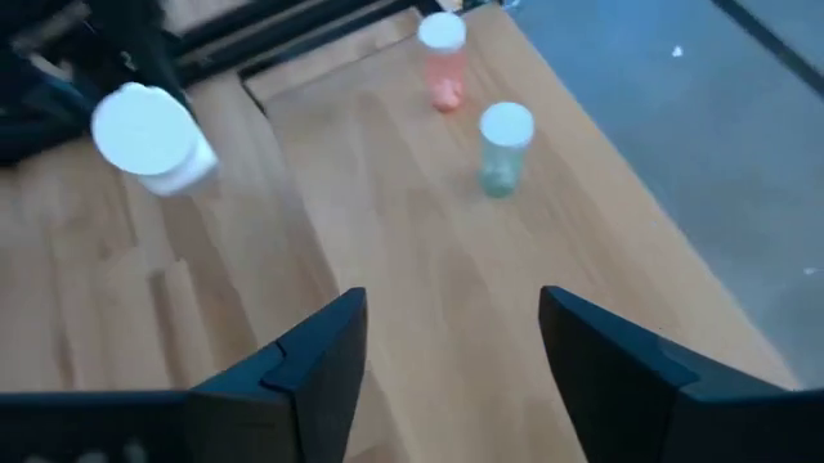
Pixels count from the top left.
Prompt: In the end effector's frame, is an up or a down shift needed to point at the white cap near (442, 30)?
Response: Up.

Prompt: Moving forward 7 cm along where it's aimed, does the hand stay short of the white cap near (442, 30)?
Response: Yes.

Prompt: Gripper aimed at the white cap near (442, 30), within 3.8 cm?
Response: No.

